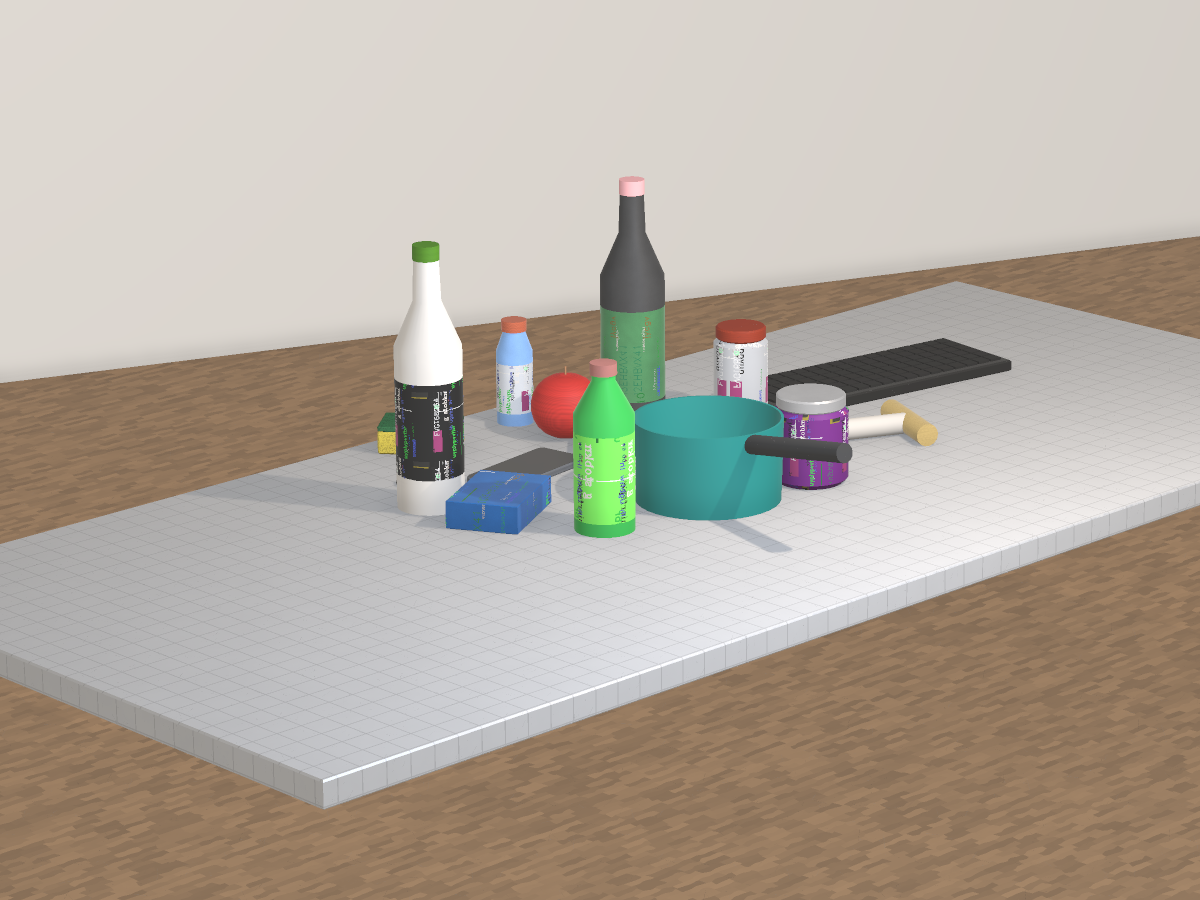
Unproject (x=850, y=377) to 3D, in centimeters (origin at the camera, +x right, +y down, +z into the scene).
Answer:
(30.5, -8.8, 512.7)

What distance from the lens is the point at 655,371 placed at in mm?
4949

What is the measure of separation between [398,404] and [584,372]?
321.5cm

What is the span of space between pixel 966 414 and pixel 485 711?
1.132 meters

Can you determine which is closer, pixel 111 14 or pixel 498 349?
pixel 498 349

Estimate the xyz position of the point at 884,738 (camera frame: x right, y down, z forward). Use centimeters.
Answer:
(40.8, 41.4, 603.9)

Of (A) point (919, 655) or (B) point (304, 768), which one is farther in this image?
(A) point (919, 655)

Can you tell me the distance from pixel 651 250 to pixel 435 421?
16.57 inches

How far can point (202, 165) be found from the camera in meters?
7.879

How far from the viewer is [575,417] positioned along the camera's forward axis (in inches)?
180.16

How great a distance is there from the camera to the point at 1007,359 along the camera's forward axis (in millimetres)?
5208

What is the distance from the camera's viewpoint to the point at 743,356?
16.192ft

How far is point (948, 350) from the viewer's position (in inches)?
206.24

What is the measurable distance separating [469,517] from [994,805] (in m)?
1.419

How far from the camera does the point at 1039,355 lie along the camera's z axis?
17.306ft

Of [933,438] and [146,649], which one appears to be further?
[933,438]

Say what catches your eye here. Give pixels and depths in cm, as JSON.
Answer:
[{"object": "pot", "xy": [716, 457], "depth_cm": 462.7}]

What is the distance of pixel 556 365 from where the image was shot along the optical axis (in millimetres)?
7913
